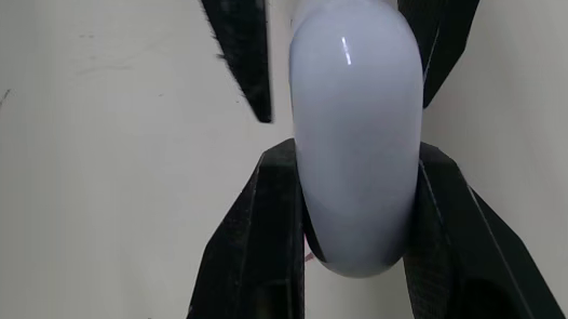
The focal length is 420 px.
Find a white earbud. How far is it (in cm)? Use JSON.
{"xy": [355, 63], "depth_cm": 6.2}
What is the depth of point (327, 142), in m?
0.07
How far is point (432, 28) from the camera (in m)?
0.08
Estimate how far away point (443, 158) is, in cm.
7.7
